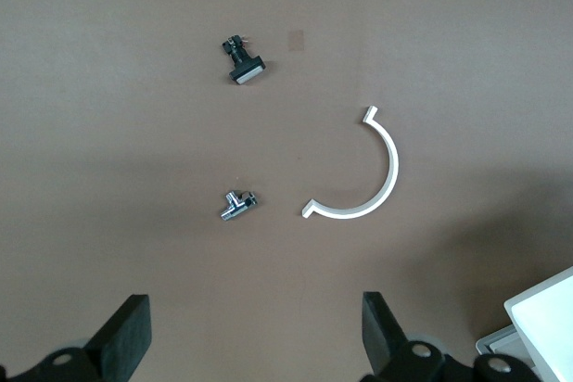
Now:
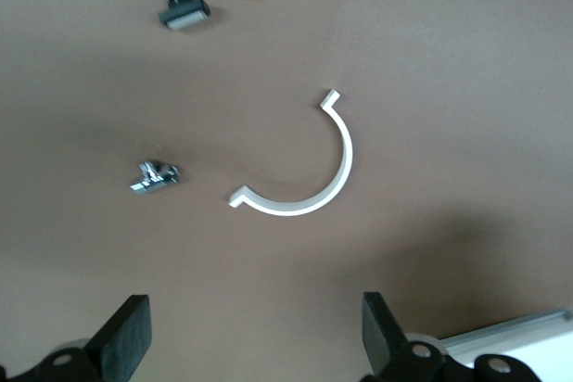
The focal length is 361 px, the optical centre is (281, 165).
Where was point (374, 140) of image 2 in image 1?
[413, 141]
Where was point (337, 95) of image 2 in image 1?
[375, 109]
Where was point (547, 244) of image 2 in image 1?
out of view
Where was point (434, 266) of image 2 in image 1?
[493, 246]
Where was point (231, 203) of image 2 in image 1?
[303, 216]
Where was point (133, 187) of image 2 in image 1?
[221, 216]
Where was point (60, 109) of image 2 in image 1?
[159, 161]
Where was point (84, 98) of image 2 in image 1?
[177, 149]
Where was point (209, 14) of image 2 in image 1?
[264, 67]
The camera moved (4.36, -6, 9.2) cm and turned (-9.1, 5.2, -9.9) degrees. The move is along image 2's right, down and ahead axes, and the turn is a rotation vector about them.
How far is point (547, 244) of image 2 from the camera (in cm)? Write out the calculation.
Same point in image 1: out of view, so can't triangulate
Depth ≈ 51.3 cm
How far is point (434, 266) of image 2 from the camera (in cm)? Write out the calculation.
Same point in image 1: (493, 246)
Lens distortion: small
Without the rotation = (493, 246) rotated by (9.1, -5.2, 9.9) degrees = (435, 215)
Parallax in y = 215 − 266 = -51 px
Pixels from centre = 215 − 165 = 50 px
Depth = (focal length × move down − pixels from centre × move ahead) ÷ parallax = (361 × (-6) − 50 × 9.2) ÷ (-51) = (-2166 − 460) ÷ (-51) = -2626 ÷ (-51) = 51.5 cm
